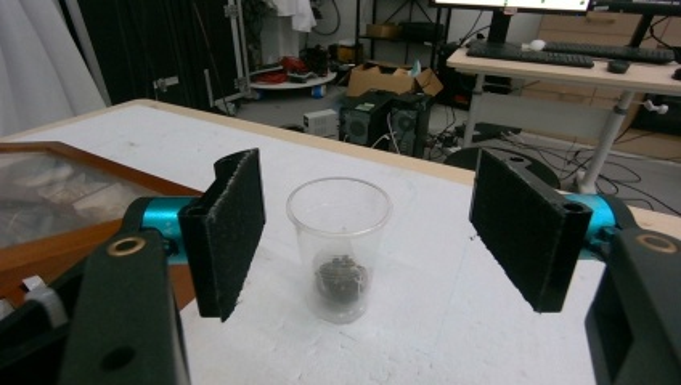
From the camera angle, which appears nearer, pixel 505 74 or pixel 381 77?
pixel 505 74

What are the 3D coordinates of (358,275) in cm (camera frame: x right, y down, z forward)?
(1.3, 5.5, 23.2)

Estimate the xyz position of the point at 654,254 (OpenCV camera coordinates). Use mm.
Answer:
(58, 11, 63)

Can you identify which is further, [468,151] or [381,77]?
[381,77]

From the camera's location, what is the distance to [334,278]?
0.230 m

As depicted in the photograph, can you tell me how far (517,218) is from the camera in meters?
0.086

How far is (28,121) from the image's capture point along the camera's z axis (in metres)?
1.551

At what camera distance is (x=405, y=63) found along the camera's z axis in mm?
3227

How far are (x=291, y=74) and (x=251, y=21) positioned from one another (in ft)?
1.620

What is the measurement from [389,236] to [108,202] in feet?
0.851

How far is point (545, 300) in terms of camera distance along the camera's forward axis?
77 mm

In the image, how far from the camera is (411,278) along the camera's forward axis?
30.5 centimetres

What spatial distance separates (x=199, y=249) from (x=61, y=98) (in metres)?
2.095

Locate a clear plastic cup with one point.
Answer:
(339, 247)

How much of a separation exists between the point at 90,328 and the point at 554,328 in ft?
0.993

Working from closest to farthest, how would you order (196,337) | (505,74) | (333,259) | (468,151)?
(333,259) → (196,337) → (468,151) → (505,74)

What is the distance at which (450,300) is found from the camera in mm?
284

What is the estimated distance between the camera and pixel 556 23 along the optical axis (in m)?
2.155
